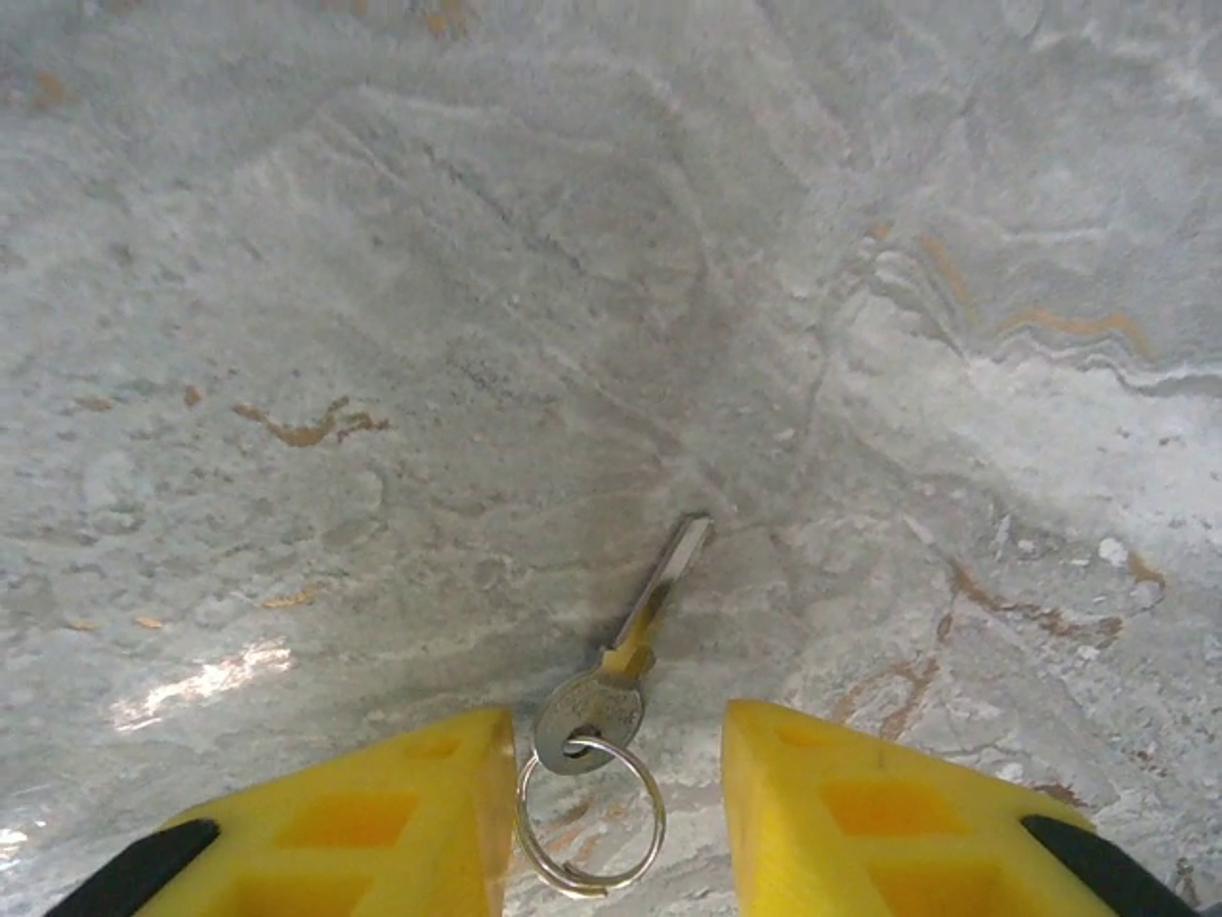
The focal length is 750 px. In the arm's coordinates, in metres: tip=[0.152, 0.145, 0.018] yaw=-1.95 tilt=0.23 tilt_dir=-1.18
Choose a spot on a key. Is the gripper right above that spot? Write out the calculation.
Key: at (600, 702)
Spot straight below the gripper: (613, 710)
Offset right in the picture ≈ -0.002 m
Offset up in the picture ≈ 0.001 m
Picture right, in the arm's axes = (cos(yaw), sin(yaw)) = (cos(-1.95), sin(-1.95)) = (-0.370, -0.929)
Picture up, in the arm's axes = (-sin(yaw), cos(yaw)) = (0.929, -0.370)
Move = offset right · picture right + offset up · picture up = -0.002 · (-0.370, -0.929) + 0.001 · (0.929, -0.370) = (0.002, 0.001) m
Goal = tip + move = (0.152, 0.145) + (0.002, 0.001) = (0.154, 0.146) m
Length of the move = √(0.002² + 0.001²) = 0.002 m
Lined up (within 0.02 m)? 0.002 < 0.02, so yes
